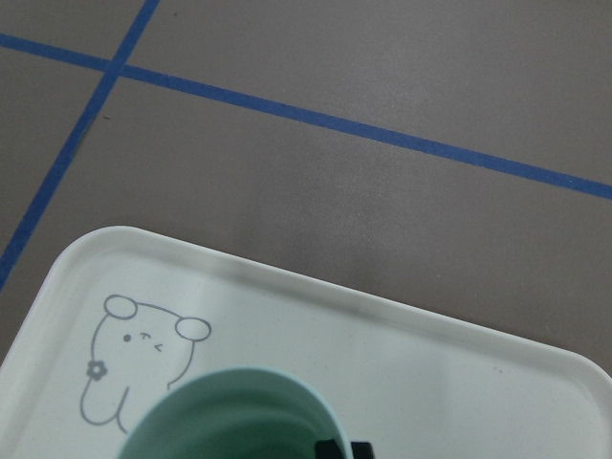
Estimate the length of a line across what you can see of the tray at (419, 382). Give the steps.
Physical size ≈ 27.5 cm
Edges: (14, 342), (536, 342)
Apparent size = 536 - 14 = 522 px
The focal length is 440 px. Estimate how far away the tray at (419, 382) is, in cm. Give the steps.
Distance = focal length · physical size / apparent size = 440 · 27.5 / 522 = 23.2 cm
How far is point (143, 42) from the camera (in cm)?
30.8
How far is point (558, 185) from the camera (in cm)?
28.1
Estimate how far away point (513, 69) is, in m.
0.313
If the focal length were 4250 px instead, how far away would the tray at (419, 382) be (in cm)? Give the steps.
Distance = focal length · physical size / apparent size = 4250 · 27.5 / 522 = 223.9 cm
